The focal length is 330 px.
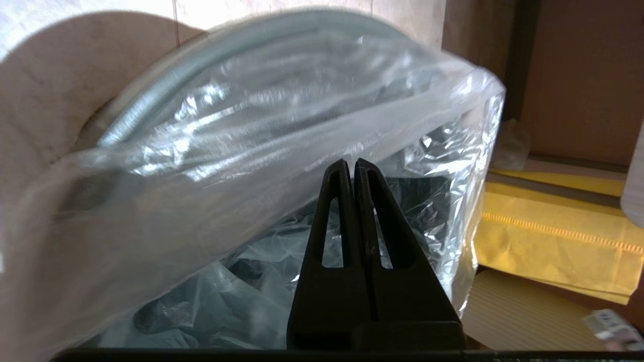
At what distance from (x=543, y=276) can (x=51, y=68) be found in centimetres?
75.4

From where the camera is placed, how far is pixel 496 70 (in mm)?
770

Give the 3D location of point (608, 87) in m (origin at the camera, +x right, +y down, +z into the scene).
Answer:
(0.590, -0.192, 0.655)

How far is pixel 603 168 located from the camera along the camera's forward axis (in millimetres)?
694

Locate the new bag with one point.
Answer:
(227, 126)

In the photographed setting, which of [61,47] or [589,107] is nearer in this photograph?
[61,47]

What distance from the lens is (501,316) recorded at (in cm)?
66.5

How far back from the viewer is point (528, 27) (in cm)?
73.5

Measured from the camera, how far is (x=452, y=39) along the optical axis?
0.642 meters

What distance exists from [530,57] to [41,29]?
2.869 feet

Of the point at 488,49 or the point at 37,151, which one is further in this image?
the point at 488,49

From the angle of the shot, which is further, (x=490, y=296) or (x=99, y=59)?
(x=490, y=296)

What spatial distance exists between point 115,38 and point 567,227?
67.7cm

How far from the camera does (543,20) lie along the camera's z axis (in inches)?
28.00

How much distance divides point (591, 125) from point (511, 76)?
204 millimetres

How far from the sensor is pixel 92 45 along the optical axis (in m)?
0.313

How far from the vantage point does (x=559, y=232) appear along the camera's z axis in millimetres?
537

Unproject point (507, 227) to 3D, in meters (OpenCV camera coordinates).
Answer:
(0.349, 0.083, 0.596)
